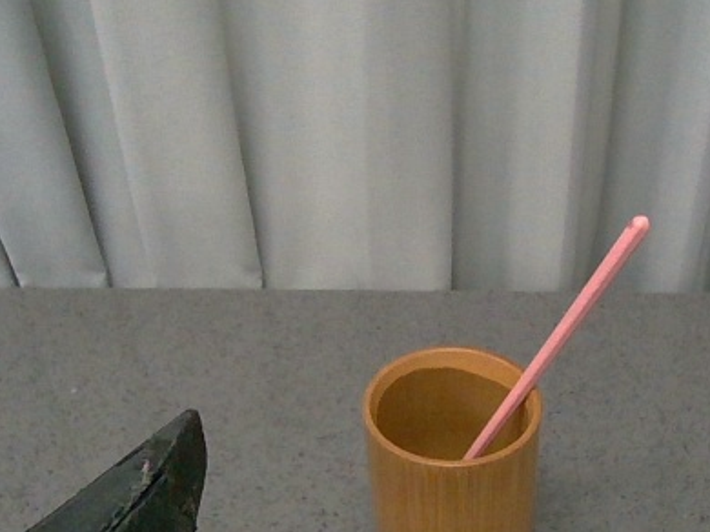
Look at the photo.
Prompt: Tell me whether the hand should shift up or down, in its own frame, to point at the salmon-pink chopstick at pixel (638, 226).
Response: down

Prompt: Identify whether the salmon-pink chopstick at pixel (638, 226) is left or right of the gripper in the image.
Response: right

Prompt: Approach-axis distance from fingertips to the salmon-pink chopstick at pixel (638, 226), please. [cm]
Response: 19.4

